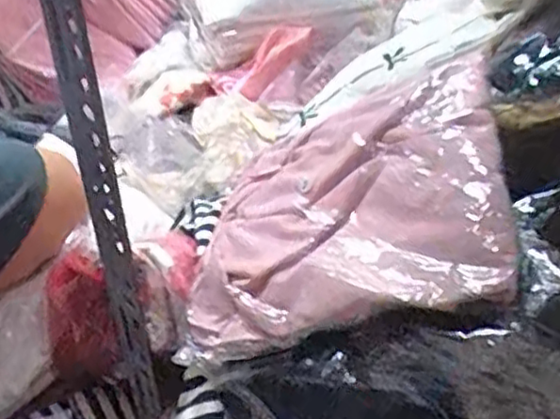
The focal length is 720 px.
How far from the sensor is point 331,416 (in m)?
0.444

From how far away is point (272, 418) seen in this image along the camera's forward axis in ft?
1.508

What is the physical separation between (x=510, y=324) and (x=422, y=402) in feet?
0.217

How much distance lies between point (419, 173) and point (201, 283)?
179 millimetres

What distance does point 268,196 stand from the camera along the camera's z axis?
0.559 m

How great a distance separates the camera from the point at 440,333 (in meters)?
0.411

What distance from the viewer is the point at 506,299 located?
0.406 meters

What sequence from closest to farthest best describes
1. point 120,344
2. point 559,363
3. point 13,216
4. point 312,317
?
1. point 559,363
2. point 312,317
3. point 120,344
4. point 13,216

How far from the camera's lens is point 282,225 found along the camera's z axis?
51.7 centimetres

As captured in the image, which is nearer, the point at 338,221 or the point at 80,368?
the point at 338,221

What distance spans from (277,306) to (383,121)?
15.8 cm

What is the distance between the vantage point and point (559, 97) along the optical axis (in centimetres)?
46.4

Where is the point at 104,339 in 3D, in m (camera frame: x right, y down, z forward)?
(-0.141, 0.105, 0.574)

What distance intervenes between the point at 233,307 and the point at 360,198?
116 millimetres

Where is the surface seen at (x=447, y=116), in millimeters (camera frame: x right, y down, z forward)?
(115, -64, 494)

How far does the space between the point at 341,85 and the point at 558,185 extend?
22.1cm

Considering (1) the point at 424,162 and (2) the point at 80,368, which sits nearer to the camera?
(1) the point at 424,162

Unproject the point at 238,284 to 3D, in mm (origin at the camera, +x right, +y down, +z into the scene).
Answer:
(-28, 51, 492)

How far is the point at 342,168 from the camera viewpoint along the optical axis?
0.514 metres

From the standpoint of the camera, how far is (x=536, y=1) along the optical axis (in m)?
0.538

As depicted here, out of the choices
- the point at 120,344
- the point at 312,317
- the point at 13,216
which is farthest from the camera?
the point at 13,216

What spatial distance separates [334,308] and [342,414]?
65mm

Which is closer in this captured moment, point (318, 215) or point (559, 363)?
point (559, 363)
